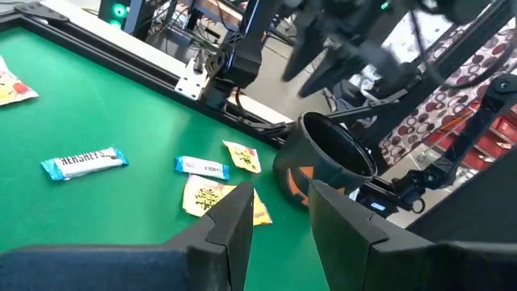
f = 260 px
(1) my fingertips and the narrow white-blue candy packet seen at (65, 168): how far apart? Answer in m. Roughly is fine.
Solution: Approx. 0.32 m.
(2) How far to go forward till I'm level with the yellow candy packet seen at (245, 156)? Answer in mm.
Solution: Approx. 383 mm.
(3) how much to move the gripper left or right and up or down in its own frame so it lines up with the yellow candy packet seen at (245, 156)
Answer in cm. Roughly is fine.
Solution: Left 4 cm, down 14 cm.
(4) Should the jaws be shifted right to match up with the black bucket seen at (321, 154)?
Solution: Yes.
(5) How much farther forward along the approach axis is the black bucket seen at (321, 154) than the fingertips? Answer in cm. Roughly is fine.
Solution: Approx. 29 cm.
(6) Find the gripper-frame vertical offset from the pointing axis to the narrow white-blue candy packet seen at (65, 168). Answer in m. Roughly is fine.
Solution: Down 0.07 m.
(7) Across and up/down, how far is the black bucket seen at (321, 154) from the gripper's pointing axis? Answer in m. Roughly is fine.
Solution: Right 0.09 m, down 0.10 m.
